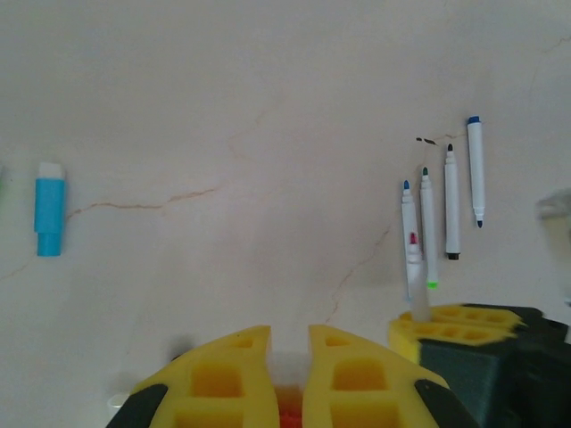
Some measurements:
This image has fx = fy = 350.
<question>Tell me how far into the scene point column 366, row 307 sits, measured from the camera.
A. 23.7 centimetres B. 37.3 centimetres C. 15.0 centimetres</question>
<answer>A</answer>
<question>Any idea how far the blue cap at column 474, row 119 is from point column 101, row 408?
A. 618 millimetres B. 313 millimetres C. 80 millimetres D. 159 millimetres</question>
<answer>B</answer>
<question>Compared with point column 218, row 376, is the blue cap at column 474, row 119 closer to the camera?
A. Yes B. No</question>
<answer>B</answer>
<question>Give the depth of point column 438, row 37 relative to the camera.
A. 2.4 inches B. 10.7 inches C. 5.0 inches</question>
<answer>B</answer>
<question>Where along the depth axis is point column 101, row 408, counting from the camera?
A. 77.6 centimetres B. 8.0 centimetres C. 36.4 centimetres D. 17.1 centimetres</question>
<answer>D</answer>
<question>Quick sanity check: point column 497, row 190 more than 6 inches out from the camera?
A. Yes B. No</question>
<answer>A</answer>
